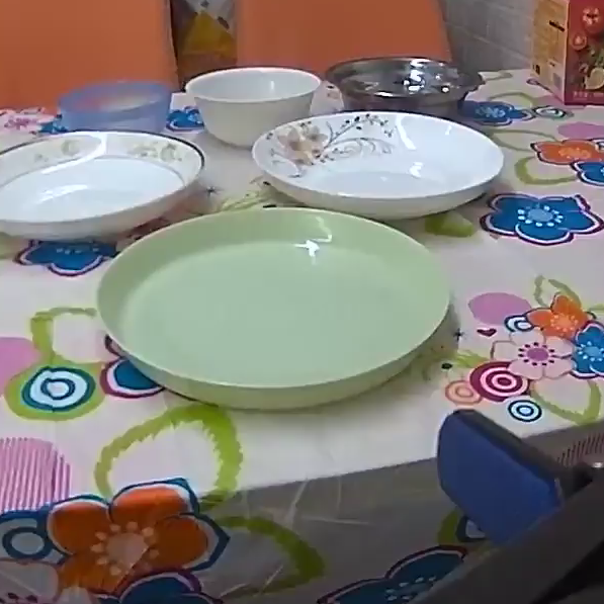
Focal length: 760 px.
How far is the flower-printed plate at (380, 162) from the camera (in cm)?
53.8
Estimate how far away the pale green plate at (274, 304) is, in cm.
38.3
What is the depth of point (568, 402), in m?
0.306
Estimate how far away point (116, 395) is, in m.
0.338
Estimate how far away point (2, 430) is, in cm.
31.5
